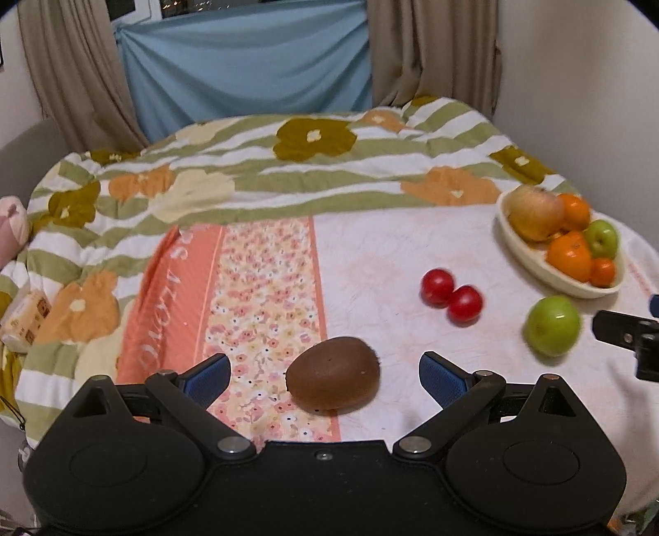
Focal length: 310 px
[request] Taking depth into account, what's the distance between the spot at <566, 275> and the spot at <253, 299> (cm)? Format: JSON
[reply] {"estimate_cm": 31.3}
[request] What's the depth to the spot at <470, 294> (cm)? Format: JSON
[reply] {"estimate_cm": 24.0}
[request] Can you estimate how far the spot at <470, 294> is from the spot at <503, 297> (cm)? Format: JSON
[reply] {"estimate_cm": 5.7}
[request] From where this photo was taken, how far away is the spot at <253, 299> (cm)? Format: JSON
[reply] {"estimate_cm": 28.1}
